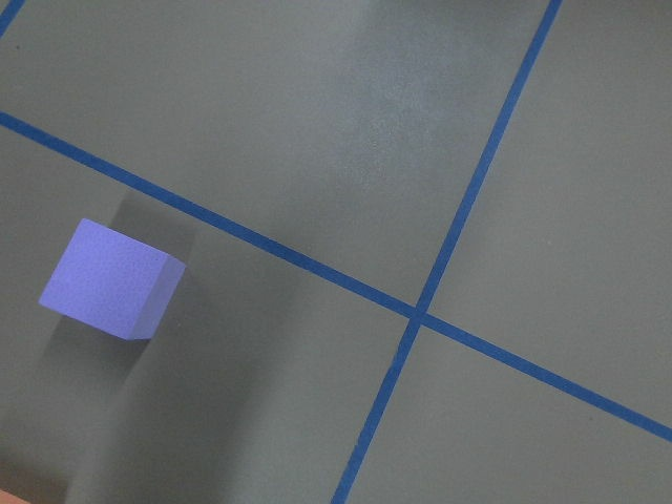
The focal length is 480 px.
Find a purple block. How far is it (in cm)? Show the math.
Pixel: (112, 282)
Edge pixels: (60, 260), (166, 306)
Size in the image = √((166 - 60)² + (306 - 260)²) = 116 px
Physical size ≈ 7.7 cm
Distance = focal length × physical size / size in the image = 480 × 7.7 / 116 = 31.9 cm
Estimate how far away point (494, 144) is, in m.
0.418
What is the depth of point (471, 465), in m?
0.378
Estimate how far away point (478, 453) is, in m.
0.380
